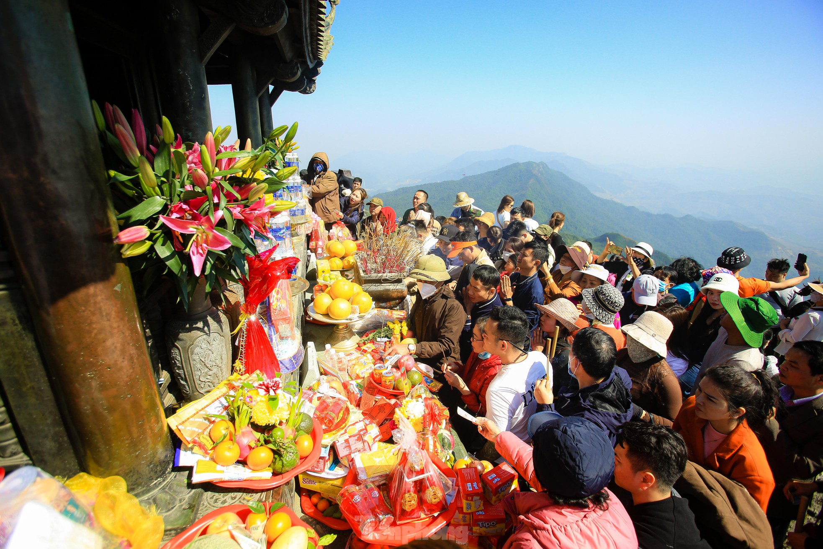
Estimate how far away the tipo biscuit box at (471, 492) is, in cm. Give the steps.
Edges: (469, 467), (470, 512)
Physical size ≈ 27.1 cm
Apparent size = √((470 − 469)² + (512 − 467)²) = 45 px
Focal length ≈ 360 px
Depth = focal length × physical size ÷ apparent size = 360 × 27.1 ÷ 45 = 216.8 cm
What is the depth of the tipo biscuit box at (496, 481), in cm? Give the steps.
Edges: (484, 495), (517, 472)
Physical size ≈ 24.0 cm
Apparent size = √((517 − 484)² + (495 − 472)²) = 40 px
Depth = focal length × physical size ÷ apparent size = 360 × 24.0 ÷ 40 = 216.0 cm
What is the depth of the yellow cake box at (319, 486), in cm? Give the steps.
Edges: (298, 477), (344, 483)
Physical size ≈ 30.5 cm
Apparent size = √((344 − 298)² + (483 − 477)²) = 46 px
Depth = focal length × physical size ÷ apparent size = 360 × 30.5 ÷ 46 = 238.7 cm
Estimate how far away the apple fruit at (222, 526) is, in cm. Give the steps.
Edges: (209, 524), (243, 524)
Physical size ≈ 15.3 cm
Apparent size = 243 − 209 = 34 px
Depth = focal length × physical size ÷ apparent size = 360 × 15.3 ÷ 34 = 162.0 cm
